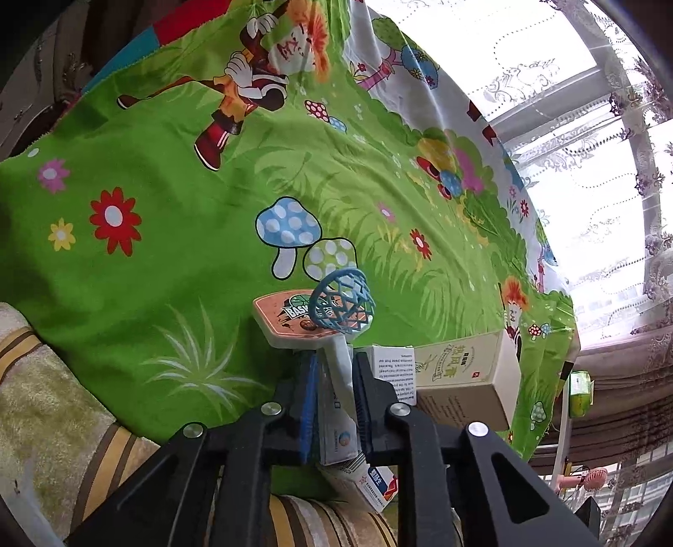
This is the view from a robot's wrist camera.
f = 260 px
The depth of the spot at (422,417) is 0.07 m.
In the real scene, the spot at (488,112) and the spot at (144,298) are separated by 0.65 m, point to point.
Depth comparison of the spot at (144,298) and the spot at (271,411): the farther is the spot at (144,298).
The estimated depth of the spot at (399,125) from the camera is 0.33 m.
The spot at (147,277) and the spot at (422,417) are 0.13 m apart.
